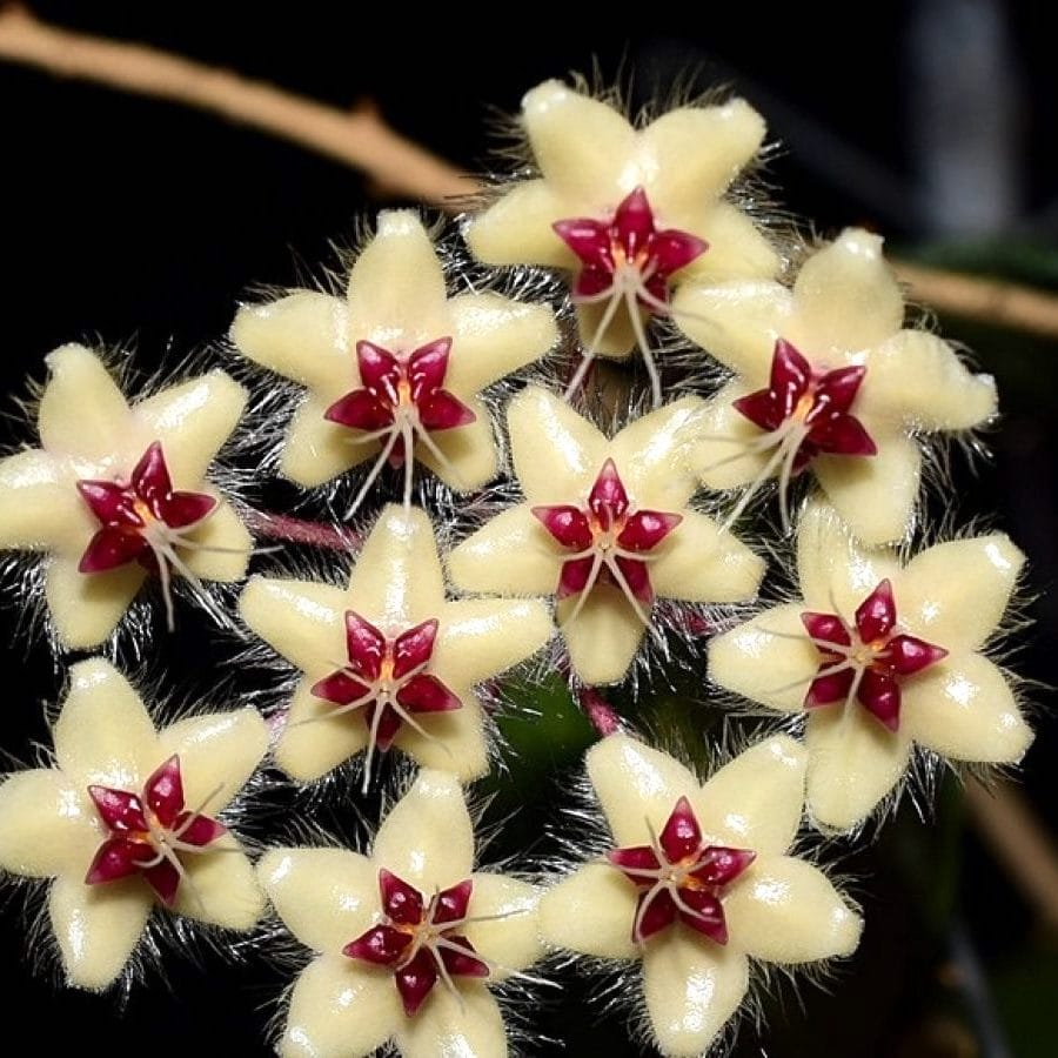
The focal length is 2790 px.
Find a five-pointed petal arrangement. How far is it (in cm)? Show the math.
Position in the image: (881, 661)
Edges: (772, 708), (1017, 576)
Size in pixels = √((1017 - 772)² + (708 - 576)²) = 278 px
Real size ≈ 1.3 cm
Depth = focal length × real size / size in pixels = 2790 × 1.3 / 278 = 13.0 cm
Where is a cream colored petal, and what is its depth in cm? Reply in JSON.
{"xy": [789, 913], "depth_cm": 12.5}
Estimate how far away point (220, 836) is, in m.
0.13
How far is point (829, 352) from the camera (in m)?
0.13
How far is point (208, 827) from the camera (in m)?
0.13
